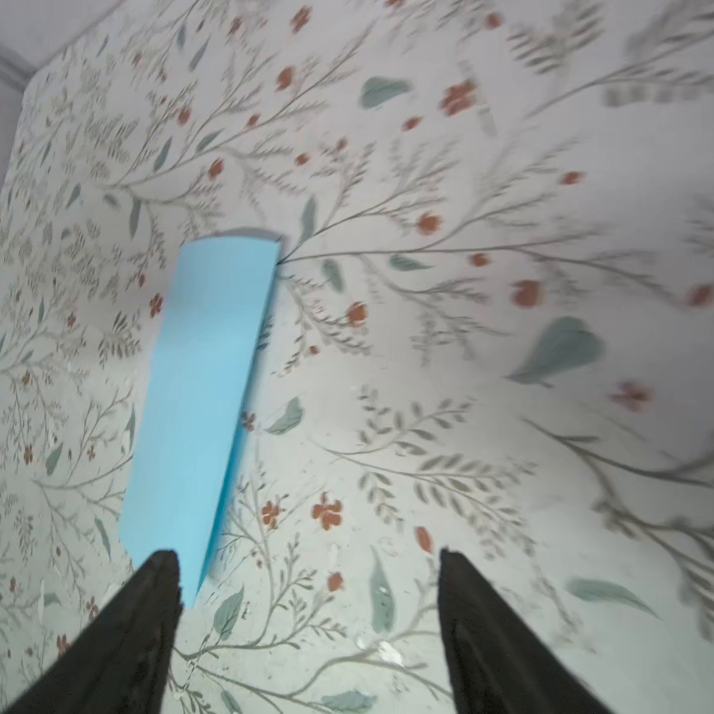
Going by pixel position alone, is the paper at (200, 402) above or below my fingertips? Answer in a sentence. In the image, the paper at (200, 402) is above the fingertips.
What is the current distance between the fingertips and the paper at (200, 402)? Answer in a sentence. The distance separating the paper at (200, 402) from the fingertips is 170 millimeters.
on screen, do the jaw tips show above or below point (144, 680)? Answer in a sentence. The jaw tips appear above point (144, 680) in the photo.
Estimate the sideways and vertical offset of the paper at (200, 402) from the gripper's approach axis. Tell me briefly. You'd move 66 millimeters left and 54 millimeters down.
